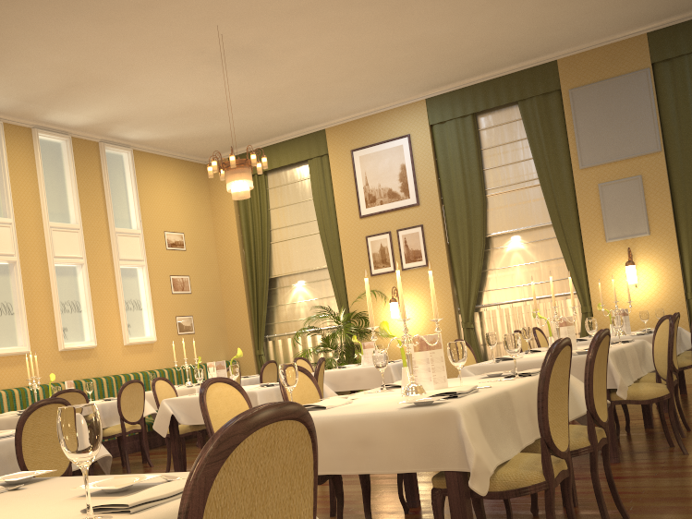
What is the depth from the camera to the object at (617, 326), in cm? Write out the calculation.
Edge pixels: (617, 312), (620, 343)
Physical size parallel to the image plane ~ 24.9 cm
Size in the image = sqrt((620 - 617)**2 + (343 - 312)**2) = 31 px
Focal length ~ 820 px
Distance = focal length * physical size / size in the image = 820 * 24.9 / 31 = 658.6 cm
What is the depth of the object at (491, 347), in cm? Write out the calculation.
Edge pixels: (491, 331), (491, 359)
Physical size parallel to the image plane ~ 20.6 cm
Size in the image = 359 - 331 = 28 px
Distance = focal length * physical size / size in the image = 820 * 20.6 / 28 = 603.3 cm
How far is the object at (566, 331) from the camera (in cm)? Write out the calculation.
Edge pixels: (572, 316), (573, 351)
Physical size parallel to the image plane ~ 28.5 cm
Size in the image = sqrt((573 - 572)**2 + (351 - 316)**2) = 35 px
Distance = focal length * physical size / size in the image = 820 * 28.5 / 35 = 667.7 cm
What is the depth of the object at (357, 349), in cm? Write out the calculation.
Edge pixels: (355, 334), (359, 363)
Physical size parallel to the image plane ~ 35.5 cm
Size in the image = sqrt((359 - 355)**2 + (363 - 334)**2) = 29 px
Distance = focal length * physical size / size in the image = 820 * 35.5 / 29 = 1003.8 cm
